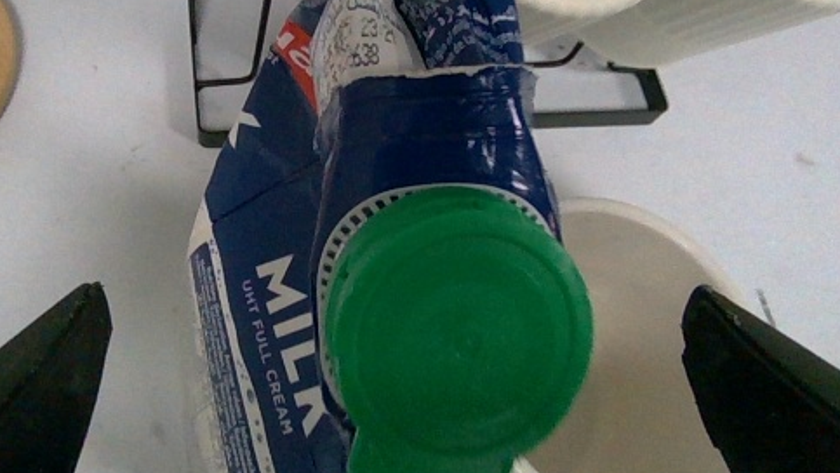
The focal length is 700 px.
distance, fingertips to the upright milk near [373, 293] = 0.033 m
